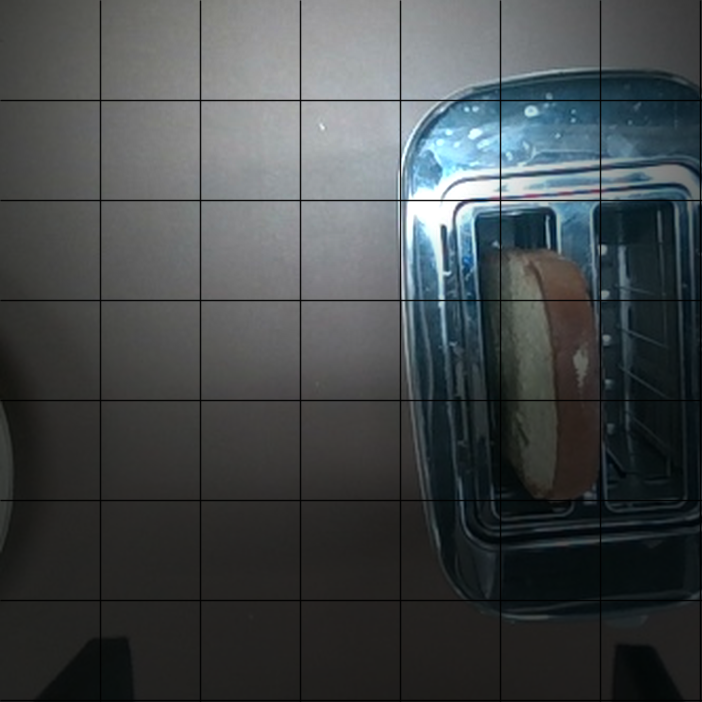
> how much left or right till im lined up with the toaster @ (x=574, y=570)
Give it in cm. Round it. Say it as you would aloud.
Right: eight centimetres
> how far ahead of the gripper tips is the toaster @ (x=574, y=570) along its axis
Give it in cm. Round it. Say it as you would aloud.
Twenty-one centimetres
